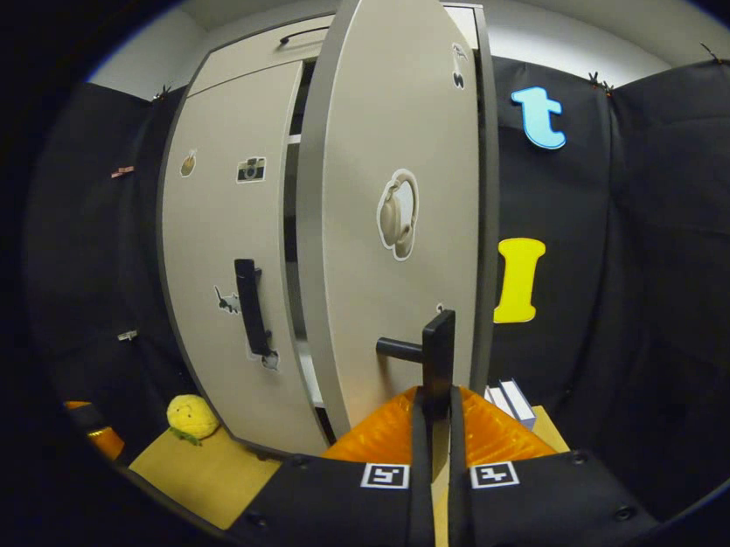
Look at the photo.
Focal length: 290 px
> How far is the spot at (x=536, y=64) from where the picture was taken?
Maybe 21.4 inches.
> Estimate depth: the spot at (x=577, y=267).
The camera is 26.5 inches from the spot at (x=577, y=267).
> How far away does the spot at (x=548, y=190) sit from the point where this was shot?
25.4 inches.
> Tell me the distance between the camera and the spot at (x=636, y=426).
16.0 inches from the camera.
